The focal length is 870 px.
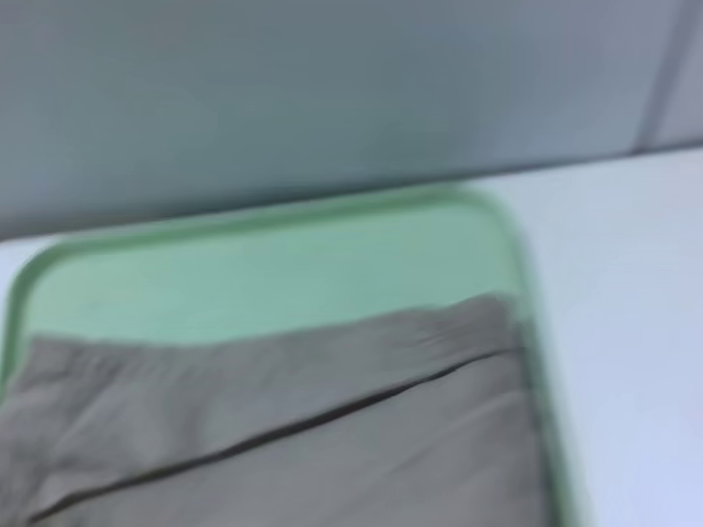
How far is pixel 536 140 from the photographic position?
17.96 inches

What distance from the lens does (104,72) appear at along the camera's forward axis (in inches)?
15.45

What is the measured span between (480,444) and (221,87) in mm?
201

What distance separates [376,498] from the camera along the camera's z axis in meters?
0.38

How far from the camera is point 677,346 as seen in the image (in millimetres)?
414

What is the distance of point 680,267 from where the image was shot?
17.11 inches

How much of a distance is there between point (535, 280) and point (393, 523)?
138mm

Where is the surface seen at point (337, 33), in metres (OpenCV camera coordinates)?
(-0.006, -0.100, 0.385)

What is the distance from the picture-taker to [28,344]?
1.460 ft

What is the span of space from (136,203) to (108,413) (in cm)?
12.0

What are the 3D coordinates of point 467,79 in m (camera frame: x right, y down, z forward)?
(0.054, -0.085, 0.413)

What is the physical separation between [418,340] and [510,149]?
0.12 m

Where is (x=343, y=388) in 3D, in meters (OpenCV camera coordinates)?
(-0.004, 0.059, 0.411)

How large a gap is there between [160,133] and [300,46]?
86 millimetres

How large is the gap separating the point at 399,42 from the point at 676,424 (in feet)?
0.68

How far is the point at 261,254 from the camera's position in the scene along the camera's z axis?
0.46 metres

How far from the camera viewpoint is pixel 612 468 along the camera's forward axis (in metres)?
0.39

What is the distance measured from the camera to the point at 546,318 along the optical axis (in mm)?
424

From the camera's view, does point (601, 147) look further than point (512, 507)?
Yes
